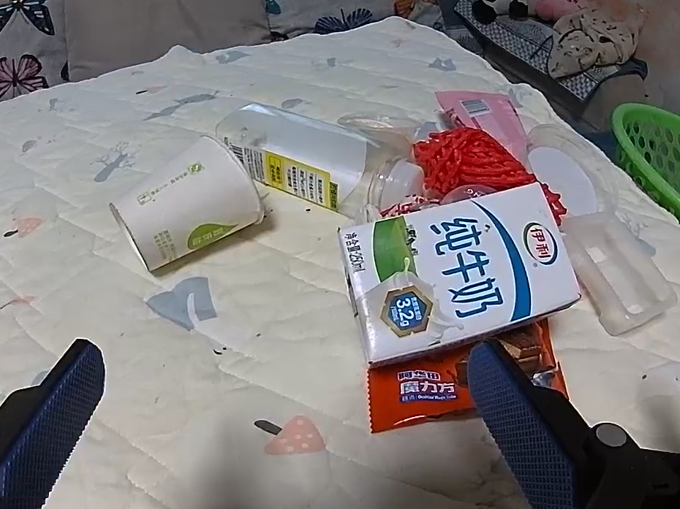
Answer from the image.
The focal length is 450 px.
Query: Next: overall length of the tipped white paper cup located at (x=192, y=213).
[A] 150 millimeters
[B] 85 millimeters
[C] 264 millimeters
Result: [B] 85 millimeters
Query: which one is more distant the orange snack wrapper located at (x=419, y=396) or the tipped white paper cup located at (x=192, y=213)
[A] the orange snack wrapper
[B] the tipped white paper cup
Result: [B] the tipped white paper cup
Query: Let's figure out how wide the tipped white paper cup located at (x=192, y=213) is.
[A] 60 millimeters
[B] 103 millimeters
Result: [A] 60 millimeters
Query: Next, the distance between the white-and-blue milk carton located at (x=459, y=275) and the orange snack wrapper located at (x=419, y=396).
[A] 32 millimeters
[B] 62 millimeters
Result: [B] 62 millimeters
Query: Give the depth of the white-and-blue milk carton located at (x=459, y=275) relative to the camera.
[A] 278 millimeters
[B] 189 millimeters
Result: [B] 189 millimeters
